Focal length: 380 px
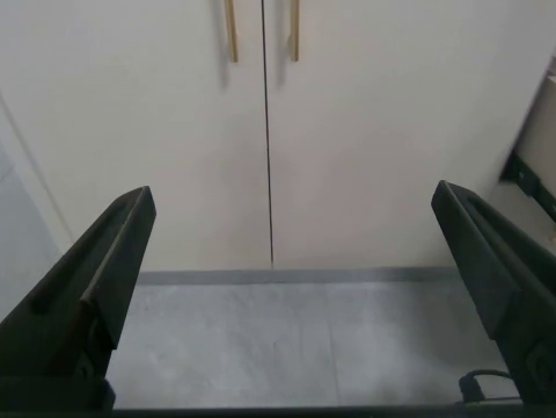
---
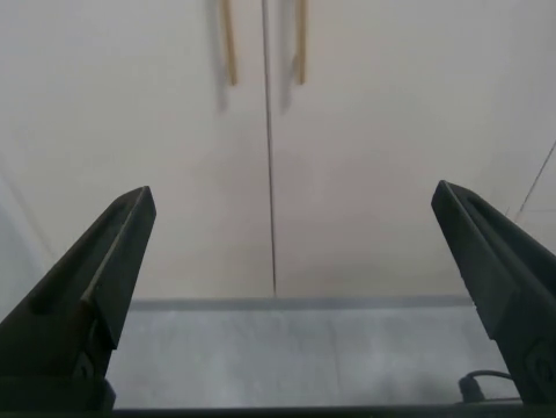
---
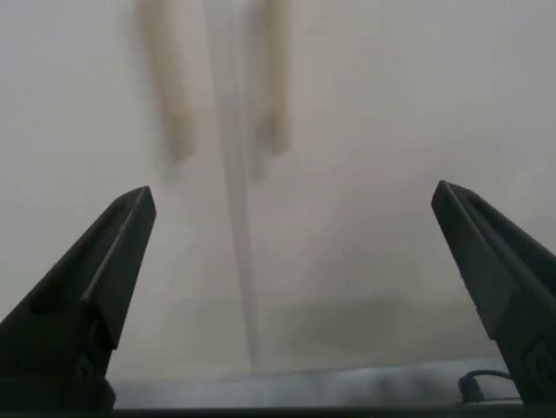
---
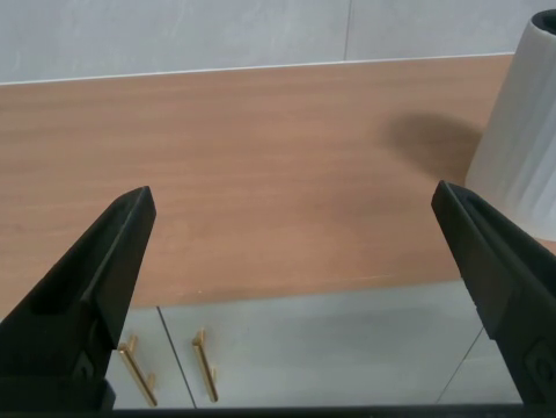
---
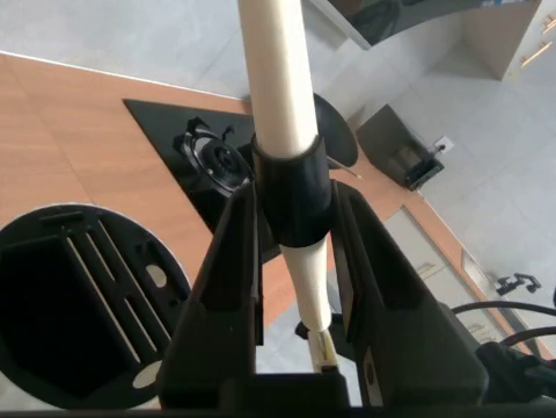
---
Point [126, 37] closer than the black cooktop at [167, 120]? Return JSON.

{"result": true}

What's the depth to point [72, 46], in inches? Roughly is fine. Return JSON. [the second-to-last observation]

{"result_in": 29}

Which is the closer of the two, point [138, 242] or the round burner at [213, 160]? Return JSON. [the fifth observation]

{"result": "point [138, 242]"}

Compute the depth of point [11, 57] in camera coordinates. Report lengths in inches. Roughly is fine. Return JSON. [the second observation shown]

{"result_in": 17}

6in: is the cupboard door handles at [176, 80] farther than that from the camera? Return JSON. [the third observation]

{"result": true}

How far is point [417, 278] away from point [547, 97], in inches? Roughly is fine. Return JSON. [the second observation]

{"result_in": 15}

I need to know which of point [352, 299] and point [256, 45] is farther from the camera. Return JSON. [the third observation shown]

{"result": "point [352, 299]"}

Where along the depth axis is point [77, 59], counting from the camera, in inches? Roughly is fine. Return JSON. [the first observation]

{"result_in": 20}

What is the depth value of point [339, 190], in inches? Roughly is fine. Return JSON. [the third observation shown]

{"result_in": 15}

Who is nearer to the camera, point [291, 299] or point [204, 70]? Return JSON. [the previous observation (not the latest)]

{"result": "point [291, 299]"}

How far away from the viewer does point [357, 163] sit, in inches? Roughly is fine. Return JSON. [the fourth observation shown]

{"result_in": 20}

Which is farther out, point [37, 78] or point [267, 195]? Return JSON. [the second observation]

{"result": "point [267, 195]"}

